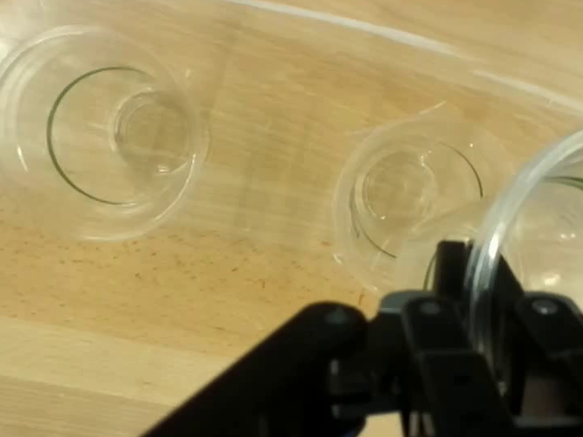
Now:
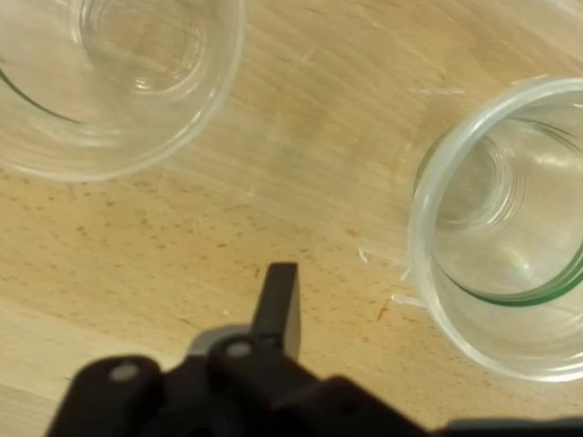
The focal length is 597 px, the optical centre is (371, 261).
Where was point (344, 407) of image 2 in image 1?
on the gripper
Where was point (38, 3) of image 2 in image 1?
[86, 130]
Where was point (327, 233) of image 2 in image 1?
[308, 247]
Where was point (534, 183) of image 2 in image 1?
[455, 182]
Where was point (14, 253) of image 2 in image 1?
[97, 299]
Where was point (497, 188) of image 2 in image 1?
[427, 191]
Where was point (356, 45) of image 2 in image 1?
[300, 112]
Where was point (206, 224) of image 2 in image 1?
[221, 256]
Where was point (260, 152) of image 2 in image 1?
[249, 198]
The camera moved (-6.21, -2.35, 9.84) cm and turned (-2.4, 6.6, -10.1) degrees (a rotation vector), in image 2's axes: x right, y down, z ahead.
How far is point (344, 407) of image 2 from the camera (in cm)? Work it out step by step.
Same point in image 1: it moves with the camera, so can't triangulate
Depth by eye ≈ 8.9 cm
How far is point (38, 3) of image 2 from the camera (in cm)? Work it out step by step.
Same point in image 1: (86, 130)
Lens distortion: small
Without the rotation = (86, 130) rotated by (2.4, -6.6, 10.1) degrees = (25, 36)
Parallax in y = 36 - 3 = 33 px
Pixels from centre = 36 - 261 = -225 px
Depth = (focal length · move down - pixels from centre · move ahead) / parallax = (597 · (-2.35) - (-225) · 9.84) / 33 = (-1402.95 - (-2214)) / 33 = 811.05 / 33 = 24.6 cm
